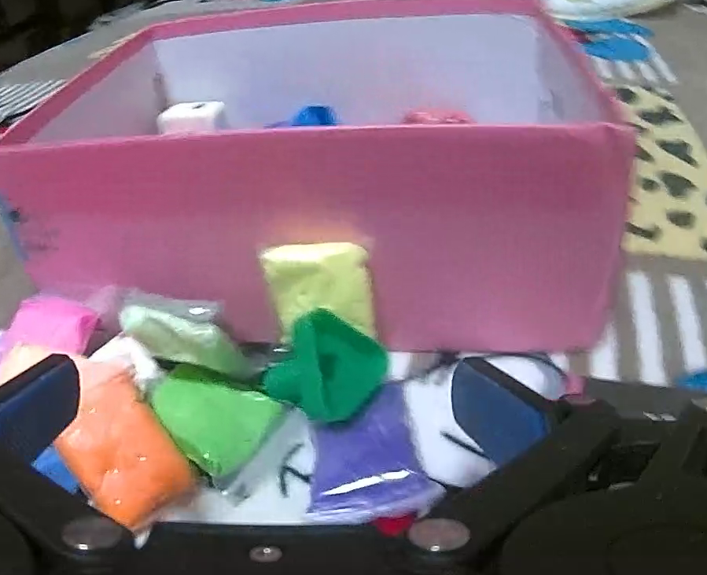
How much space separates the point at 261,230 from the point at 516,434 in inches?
5.68

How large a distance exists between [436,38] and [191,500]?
0.308m

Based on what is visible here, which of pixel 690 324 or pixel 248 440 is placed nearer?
pixel 248 440

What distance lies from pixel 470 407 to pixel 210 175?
13.4 cm

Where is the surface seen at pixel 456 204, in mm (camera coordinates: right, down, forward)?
(37, -29, 207)

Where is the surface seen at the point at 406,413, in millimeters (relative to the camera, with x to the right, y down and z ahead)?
(21, 48, 220)

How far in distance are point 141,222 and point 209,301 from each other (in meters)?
0.045

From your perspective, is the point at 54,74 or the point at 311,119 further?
the point at 54,74

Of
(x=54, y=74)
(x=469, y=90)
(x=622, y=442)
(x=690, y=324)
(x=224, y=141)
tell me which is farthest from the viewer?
(x=54, y=74)

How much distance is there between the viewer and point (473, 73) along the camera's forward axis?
36.7cm

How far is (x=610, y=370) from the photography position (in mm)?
241

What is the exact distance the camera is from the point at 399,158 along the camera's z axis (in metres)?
0.198

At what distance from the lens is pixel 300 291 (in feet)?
0.745

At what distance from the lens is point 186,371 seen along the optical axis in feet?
0.775

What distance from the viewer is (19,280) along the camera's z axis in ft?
1.049

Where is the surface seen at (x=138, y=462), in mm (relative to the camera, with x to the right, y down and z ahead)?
(-76, 66, 197)

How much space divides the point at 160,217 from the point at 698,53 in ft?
2.023

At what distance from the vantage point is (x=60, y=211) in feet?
0.772

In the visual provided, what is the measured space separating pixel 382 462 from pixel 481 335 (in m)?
0.076

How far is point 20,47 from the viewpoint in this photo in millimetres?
1770

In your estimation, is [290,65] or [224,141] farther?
[290,65]

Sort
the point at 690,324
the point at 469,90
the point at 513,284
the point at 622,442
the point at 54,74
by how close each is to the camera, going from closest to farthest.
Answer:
the point at 622,442, the point at 513,284, the point at 690,324, the point at 469,90, the point at 54,74

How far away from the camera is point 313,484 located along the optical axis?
0.666 ft
